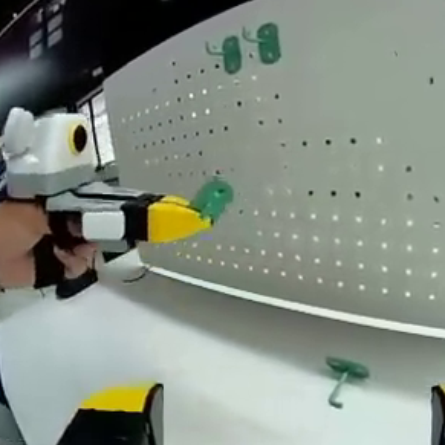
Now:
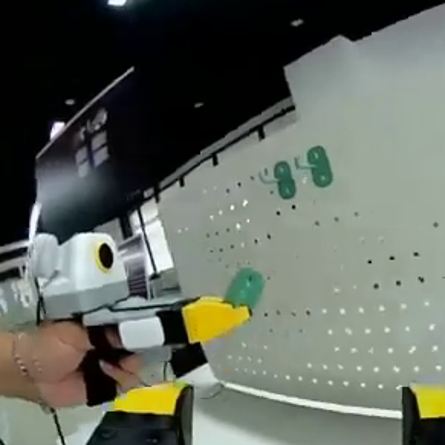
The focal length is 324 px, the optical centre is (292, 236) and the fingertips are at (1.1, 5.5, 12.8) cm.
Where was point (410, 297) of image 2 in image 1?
[343, 209]
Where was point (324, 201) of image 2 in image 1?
[269, 80]
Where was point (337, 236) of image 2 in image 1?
[278, 126]
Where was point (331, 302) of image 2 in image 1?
[263, 202]
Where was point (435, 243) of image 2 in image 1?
[375, 159]
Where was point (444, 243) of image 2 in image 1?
[385, 161]
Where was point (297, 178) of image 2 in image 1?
[244, 51]
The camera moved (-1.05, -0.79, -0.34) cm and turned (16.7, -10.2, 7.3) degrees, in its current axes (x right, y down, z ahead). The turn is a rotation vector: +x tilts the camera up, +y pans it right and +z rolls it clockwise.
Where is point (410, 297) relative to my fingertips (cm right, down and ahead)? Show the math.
In image 1: (343, 209)
Lens distortion: small
Without the rotation = (343, 209) rotated by (-16.7, 10.2, -7.3) degrees = (408, 295)
Shift in x = 408 - 410 = -2 px, too small to triangulate
Depth ≈ 30.9 cm
Right of the camera ≈ 12.0 cm
Down from the camera ≈ 6.1 cm
Offset = (right, down, depth) - fingertips = (12.0, 6.1, 30.9) - (1.1, 5.5, 12.8) = (10.9, 0.6, 18.1) cm
Between the fingers? no
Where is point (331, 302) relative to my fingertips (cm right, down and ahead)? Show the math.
In image 1: (263, 202)
Lens distortion: small
Without the rotation = (263, 202) rotated by (-16.7, 10.2, -7.3) degrees = (323, 298)
Shift in x = 323 - 331 = -8 px, too small to triangulate
Depth ≈ 37.2 cm
Right of the camera = (x - centre x) * depth / focal length = (331 - 292) * 37.2 / 324 = 4.5 cm
Down from the camera = (y - centre y) * depth / focal length = (302 - 236) * 37.2 / 324 = 7.6 cm
Offset = (right, down, depth) - fingertips = (4.5, 7.6, 37.2) - (1.1, 5.5, 12.8) = (3.4, 2.1, 24.4) cm
Between the fingers? no
